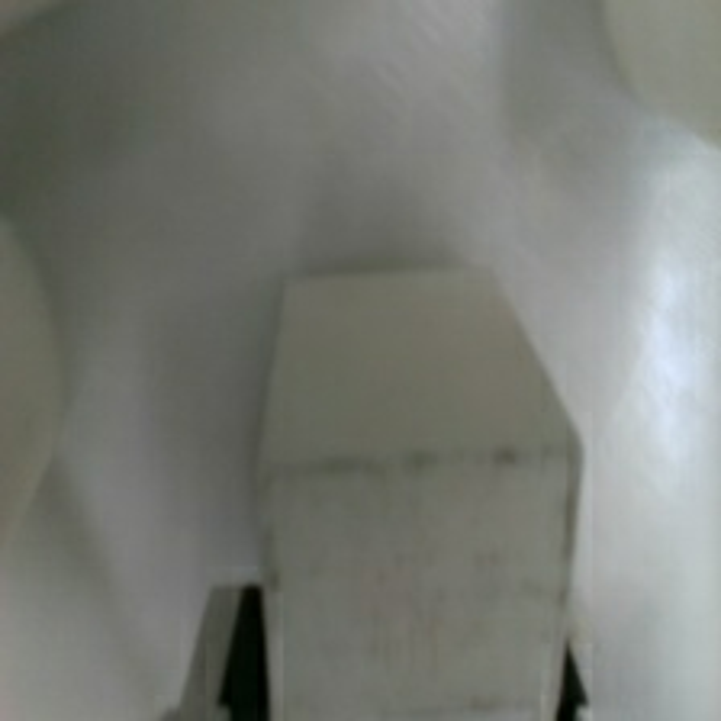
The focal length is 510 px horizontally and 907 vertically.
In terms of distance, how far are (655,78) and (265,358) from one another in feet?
0.191

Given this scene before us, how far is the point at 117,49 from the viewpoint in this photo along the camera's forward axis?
66 millimetres

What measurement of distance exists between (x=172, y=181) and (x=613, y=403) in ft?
0.239

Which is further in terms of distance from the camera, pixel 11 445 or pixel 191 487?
pixel 191 487

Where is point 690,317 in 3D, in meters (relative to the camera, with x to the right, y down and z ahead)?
(0.053, -0.003, 0.084)

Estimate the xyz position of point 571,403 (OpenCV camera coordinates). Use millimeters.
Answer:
(35, 5, 86)

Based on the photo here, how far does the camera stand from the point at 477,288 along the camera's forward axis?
79 millimetres

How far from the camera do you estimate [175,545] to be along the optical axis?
0.279 ft

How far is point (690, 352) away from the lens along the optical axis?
0.085 metres

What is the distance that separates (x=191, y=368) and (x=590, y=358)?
6.4 cm

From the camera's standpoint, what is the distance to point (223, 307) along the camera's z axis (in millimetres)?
76

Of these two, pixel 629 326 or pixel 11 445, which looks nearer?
pixel 11 445

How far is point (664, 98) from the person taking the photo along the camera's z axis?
0.217ft

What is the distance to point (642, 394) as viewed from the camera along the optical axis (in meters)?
0.086

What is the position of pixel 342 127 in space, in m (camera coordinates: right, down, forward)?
(-0.003, -0.018, 0.072)

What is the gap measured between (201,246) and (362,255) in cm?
2.3

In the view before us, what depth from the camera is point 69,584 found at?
8.4 cm

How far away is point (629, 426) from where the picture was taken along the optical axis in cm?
8.8
